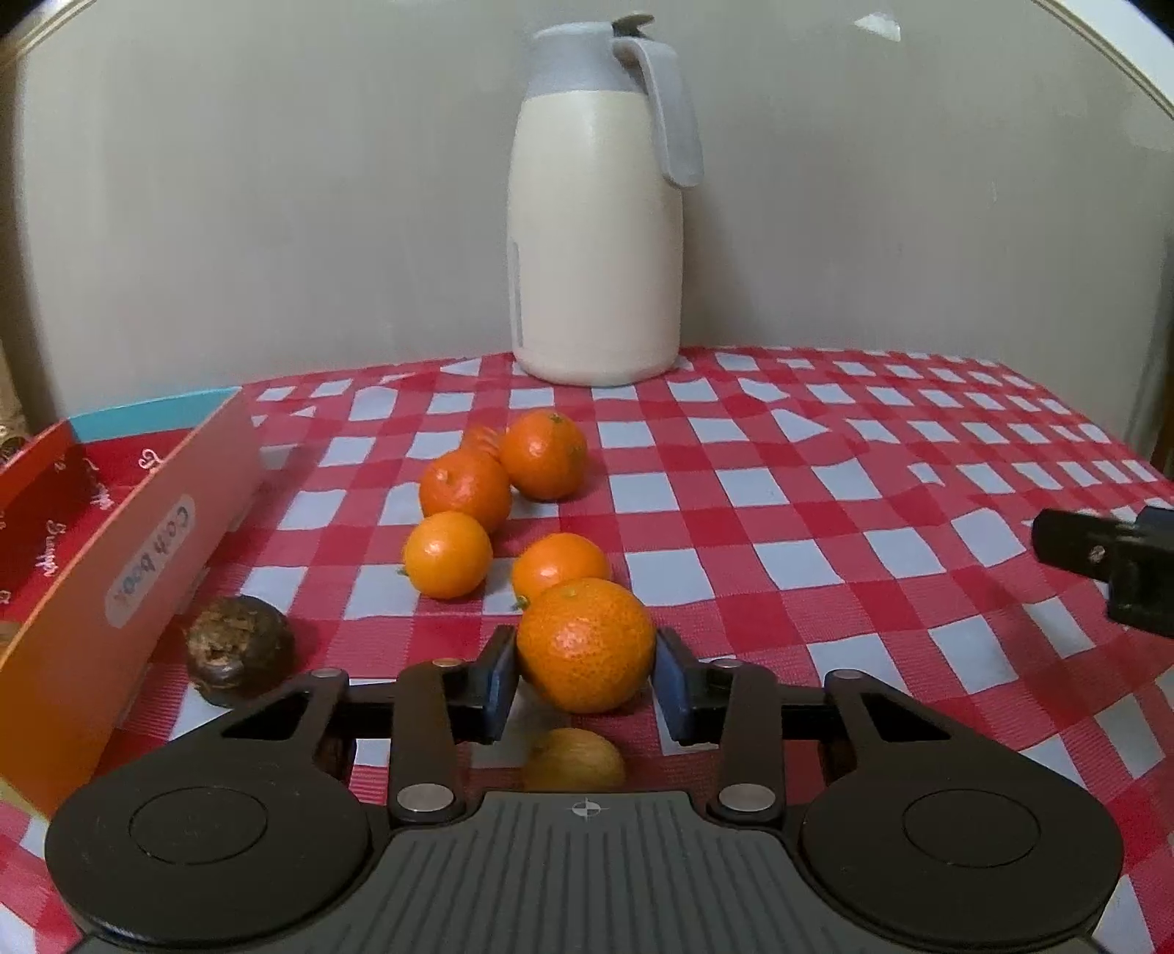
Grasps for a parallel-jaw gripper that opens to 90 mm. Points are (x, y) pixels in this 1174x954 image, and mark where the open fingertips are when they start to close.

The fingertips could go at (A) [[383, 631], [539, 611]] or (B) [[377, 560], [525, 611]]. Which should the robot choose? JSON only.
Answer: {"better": "B", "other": "misses"}

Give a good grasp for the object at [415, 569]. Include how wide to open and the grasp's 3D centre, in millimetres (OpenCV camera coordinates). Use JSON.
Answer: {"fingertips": [[383, 590], [518, 558]], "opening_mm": 53, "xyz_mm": [-50, 25, 200]}

